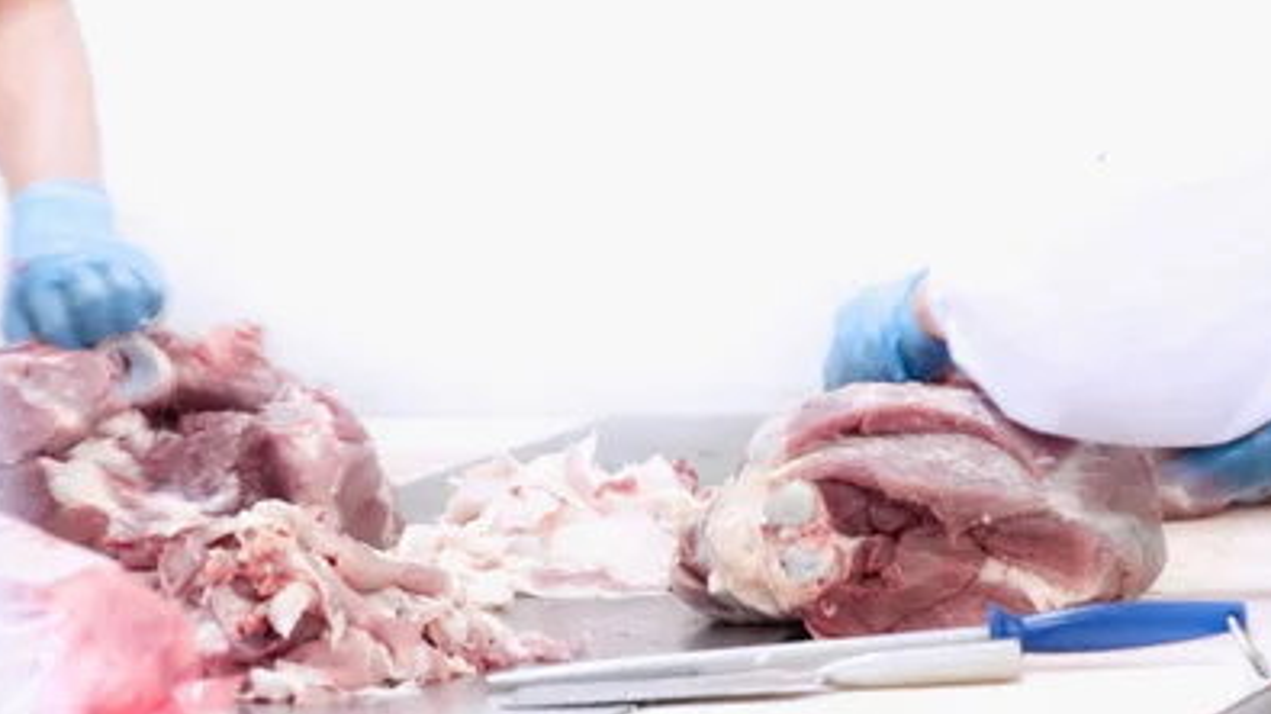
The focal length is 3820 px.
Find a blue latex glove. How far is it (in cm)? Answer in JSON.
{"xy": [75, 271], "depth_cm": 342.7}
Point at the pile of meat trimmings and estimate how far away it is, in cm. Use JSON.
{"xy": [197, 532], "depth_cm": 302.1}
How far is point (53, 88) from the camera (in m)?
4.117
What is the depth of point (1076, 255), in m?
3.113
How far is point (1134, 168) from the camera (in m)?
3.071
